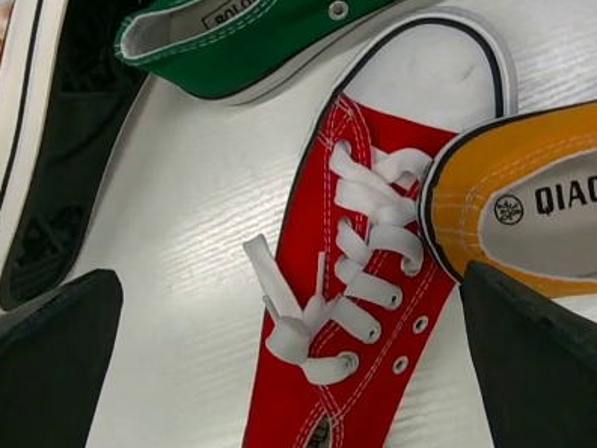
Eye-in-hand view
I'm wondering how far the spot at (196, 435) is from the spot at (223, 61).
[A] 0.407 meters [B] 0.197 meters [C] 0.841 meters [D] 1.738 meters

[B] 0.197 meters

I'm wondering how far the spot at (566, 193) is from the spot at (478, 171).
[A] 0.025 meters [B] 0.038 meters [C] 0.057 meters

[C] 0.057 meters

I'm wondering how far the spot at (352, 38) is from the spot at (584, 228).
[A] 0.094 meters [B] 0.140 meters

[B] 0.140 meters

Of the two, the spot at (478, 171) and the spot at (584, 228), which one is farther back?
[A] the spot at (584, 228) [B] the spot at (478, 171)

[A] the spot at (584, 228)

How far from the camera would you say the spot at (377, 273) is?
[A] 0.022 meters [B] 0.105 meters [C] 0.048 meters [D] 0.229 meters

[D] 0.229 meters

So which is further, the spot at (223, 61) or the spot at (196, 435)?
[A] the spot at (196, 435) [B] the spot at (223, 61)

[A] the spot at (196, 435)

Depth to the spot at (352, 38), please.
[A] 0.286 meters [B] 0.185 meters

[A] 0.286 meters

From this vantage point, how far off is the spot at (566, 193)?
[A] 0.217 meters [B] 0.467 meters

[A] 0.217 meters

